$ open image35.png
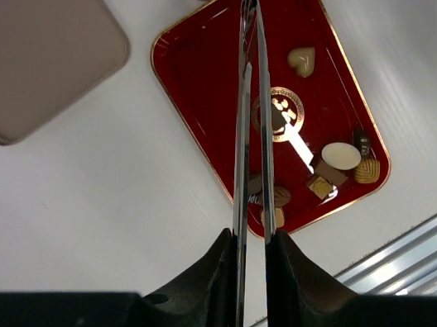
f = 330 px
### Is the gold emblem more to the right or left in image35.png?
Right.

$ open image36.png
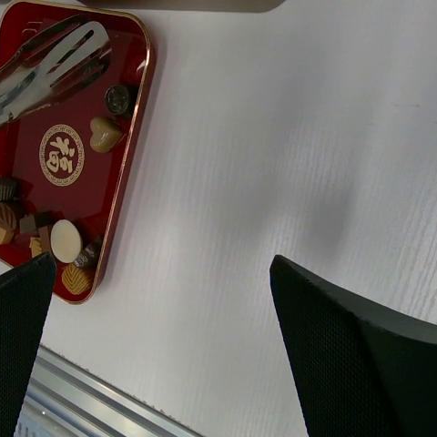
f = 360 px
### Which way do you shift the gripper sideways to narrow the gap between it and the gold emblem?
Left.

